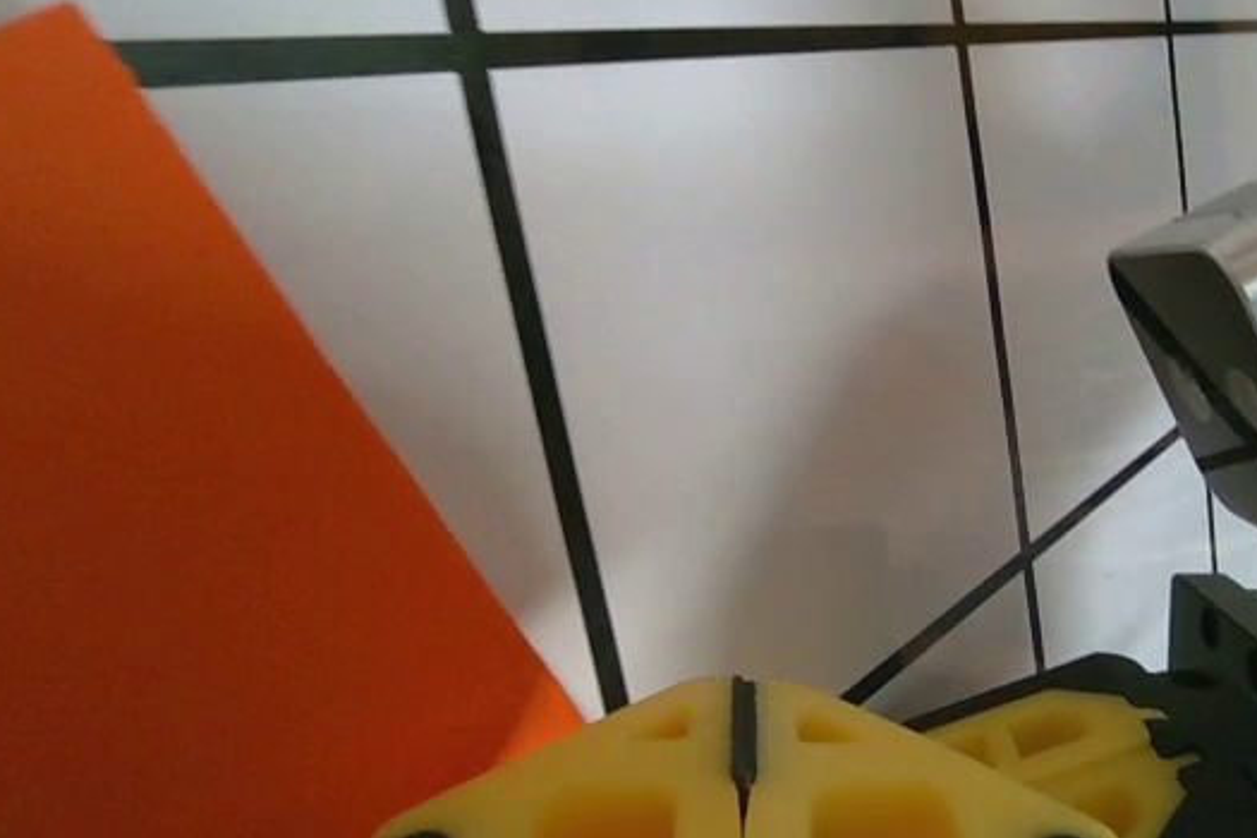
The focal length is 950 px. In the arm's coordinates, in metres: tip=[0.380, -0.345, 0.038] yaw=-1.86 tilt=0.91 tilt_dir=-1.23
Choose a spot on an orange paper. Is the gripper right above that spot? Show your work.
Orange paper: at (243, 652)
Going straight down, the gripper lands at: (579, 675)
Gap right in the image ≈ -0.038 m
Gap up in the image ≈ 0.009 m
Image right, in the arm's axes = (cos(yaw), sin(yaw)) = (cos(-1.86), sin(-1.86)) = (-0.285, -0.958)
Image up, in the arm's axes = (-sin(yaw), cos(yaw)) = (0.958, -0.285)
Move = gap right × image right + gap up × image up = -0.038 × (-0.285, -0.958) + 0.009 × (0.958, -0.285) = (0.019, 0.034) m
Target = tip + move = (0.380, -0.345) + (0.019, 0.034) = (0.399, -0.311) m
Length of the move = √(0.019² + 0.034²) = 0.039 m
Lined up (within 0.02 m)? 0.039 ≥ 0.02, so no
